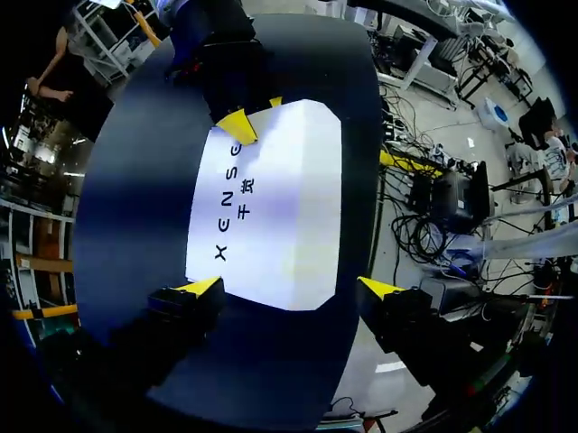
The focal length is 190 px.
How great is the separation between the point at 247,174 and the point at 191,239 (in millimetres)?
102

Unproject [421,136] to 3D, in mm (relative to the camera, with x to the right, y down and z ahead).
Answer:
(945, -547, 1064)

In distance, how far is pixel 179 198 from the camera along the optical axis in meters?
0.249

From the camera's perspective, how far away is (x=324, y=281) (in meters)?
0.155

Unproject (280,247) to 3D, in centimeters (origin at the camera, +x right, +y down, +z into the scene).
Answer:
(-0.8, 2.8, 14.7)

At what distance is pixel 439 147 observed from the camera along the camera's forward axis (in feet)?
3.303

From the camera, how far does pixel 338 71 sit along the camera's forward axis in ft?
0.908

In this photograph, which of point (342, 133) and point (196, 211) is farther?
point (342, 133)

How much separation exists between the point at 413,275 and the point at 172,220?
3.497ft

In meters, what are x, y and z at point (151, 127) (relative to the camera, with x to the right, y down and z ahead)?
(-0.275, -0.168, 0.276)

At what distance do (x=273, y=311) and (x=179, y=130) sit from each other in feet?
1.061

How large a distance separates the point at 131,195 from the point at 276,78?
33.4cm

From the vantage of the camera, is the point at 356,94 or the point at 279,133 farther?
the point at 356,94

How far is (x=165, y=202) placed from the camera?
250mm

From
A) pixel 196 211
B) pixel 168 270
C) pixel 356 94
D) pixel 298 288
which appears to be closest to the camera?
pixel 298 288

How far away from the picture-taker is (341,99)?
265 millimetres

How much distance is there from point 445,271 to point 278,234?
107.4cm

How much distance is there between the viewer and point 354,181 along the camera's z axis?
0.802 feet

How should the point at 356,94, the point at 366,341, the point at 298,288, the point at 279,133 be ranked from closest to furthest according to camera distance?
1. the point at 298,288
2. the point at 279,133
3. the point at 356,94
4. the point at 366,341

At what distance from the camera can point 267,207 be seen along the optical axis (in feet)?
0.523

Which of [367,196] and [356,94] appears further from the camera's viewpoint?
[356,94]

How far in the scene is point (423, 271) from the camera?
82.5 cm

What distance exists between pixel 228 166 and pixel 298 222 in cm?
10.3
